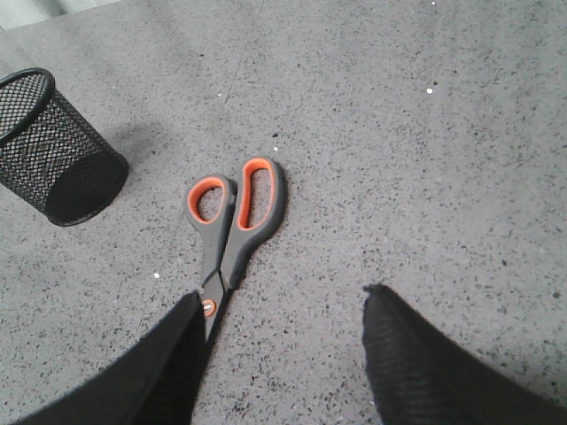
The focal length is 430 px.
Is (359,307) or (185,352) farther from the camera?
(359,307)

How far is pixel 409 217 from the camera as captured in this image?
263 millimetres

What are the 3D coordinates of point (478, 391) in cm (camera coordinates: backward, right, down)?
(-6.7, 2.9, 2.9)

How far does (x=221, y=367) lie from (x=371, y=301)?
0.553 feet

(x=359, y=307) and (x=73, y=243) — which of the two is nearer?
(x=359, y=307)

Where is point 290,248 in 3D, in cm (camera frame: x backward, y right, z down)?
(-28.0, 0.2, 2.9)

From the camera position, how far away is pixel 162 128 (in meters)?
0.405

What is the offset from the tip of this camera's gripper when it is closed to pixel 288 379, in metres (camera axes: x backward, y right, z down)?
(-0.115, 0.000, 0.062)

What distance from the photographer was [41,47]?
619 millimetres

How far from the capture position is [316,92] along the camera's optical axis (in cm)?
36.2

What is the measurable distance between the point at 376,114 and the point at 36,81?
25.9 centimetres

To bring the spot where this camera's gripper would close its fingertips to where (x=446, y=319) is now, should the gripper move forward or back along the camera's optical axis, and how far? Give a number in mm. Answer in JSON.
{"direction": "forward", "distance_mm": 105}

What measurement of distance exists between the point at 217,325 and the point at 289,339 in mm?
49

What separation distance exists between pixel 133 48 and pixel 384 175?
379 millimetres

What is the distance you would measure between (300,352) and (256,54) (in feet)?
0.975

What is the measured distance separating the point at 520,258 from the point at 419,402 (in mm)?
181

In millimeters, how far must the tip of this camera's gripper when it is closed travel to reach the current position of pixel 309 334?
132

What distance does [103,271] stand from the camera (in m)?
0.323

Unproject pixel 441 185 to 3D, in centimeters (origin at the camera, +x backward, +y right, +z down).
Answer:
(-26.9, 9.5, -1.1)

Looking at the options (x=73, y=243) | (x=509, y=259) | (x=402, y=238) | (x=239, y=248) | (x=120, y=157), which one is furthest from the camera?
(x=120, y=157)

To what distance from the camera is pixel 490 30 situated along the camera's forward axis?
334 mm

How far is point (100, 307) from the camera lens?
0.303 metres

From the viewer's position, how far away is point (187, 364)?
0.306 feet

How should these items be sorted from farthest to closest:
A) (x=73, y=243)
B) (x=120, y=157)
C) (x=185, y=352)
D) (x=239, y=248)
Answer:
1. (x=120, y=157)
2. (x=73, y=243)
3. (x=239, y=248)
4. (x=185, y=352)

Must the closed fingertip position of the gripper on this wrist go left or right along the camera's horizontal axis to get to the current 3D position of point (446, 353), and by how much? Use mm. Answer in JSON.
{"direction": "right", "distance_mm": 28}

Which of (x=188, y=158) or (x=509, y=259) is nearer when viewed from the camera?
(x=509, y=259)

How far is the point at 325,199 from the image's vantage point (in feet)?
0.962
